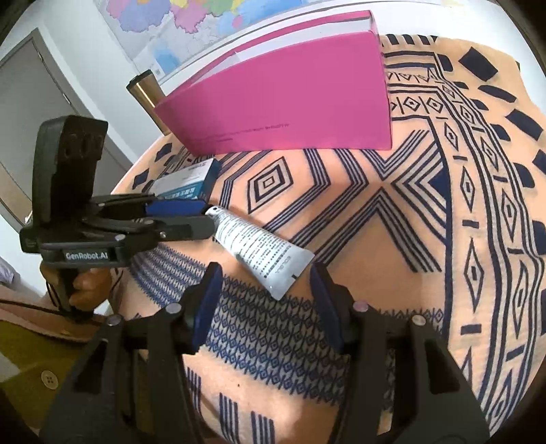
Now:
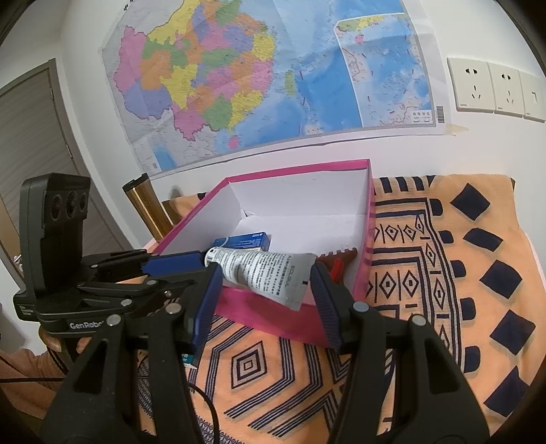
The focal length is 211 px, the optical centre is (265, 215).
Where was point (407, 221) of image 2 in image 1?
[418, 71]
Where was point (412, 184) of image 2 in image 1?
[417, 39]
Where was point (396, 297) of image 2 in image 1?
[423, 111]
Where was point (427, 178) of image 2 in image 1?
[431, 36]
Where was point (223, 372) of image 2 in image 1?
[238, 198]
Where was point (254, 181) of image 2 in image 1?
[260, 45]
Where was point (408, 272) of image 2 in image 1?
[430, 98]
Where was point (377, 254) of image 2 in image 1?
[395, 86]
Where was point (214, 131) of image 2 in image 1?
[216, 17]
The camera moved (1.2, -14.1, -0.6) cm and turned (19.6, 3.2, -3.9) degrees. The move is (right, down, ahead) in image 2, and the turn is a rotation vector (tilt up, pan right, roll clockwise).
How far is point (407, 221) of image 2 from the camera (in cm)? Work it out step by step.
In image 1: (418, 71)
Lens distortion: too large to triangulate
Depth ~ 29.6 cm
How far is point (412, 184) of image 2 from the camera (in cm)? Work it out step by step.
In image 1: (417, 39)
Lens distortion: too large to triangulate
Depth ~ 27.8 cm
